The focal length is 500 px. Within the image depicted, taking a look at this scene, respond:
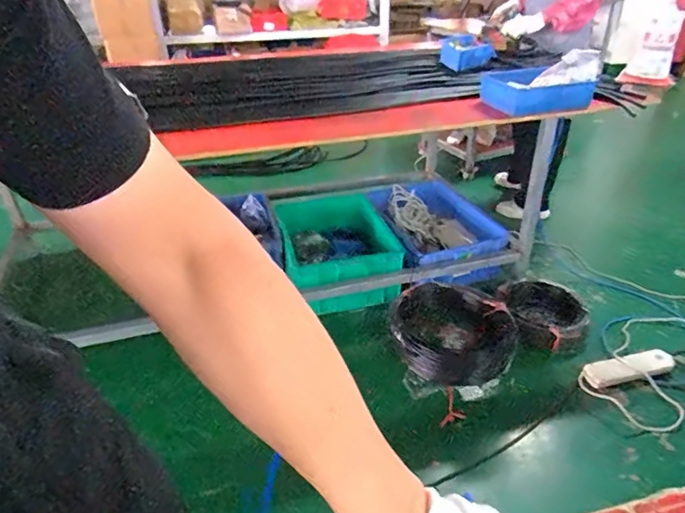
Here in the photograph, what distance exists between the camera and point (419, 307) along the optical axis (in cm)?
176.8

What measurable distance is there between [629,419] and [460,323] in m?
0.561

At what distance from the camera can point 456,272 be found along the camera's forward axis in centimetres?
183.9

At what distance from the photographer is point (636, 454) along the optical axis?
1.304 m

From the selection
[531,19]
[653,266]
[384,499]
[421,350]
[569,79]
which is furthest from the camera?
[653,266]

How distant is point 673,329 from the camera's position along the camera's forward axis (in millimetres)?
1627

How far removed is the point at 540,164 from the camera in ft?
6.169

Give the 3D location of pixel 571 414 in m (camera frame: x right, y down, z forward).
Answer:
(0.657, 0.453, 1.415)

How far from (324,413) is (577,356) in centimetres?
145.2

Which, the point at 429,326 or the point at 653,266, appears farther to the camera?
the point at 653,266

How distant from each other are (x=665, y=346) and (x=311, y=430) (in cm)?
166.5

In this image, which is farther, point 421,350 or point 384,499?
point 421,350

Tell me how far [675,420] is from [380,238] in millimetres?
1112

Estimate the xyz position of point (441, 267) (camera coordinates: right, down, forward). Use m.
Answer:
(0.376, 0.042, 1.872)

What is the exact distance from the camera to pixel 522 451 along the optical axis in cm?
138.6

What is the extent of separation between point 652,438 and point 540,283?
2.032ft

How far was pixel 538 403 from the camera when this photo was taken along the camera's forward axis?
1.450m

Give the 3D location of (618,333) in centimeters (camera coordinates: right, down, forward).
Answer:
(93.1, 26.0, 166.5)

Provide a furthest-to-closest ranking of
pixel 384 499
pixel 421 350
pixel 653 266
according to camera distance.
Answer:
pixel 653 266 > pixel 421 350 > pixel 384 499

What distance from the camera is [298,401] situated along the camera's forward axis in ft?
1.093

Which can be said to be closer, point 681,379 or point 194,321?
point 194,321

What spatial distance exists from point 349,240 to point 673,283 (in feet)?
5.268

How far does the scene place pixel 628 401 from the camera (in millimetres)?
1394
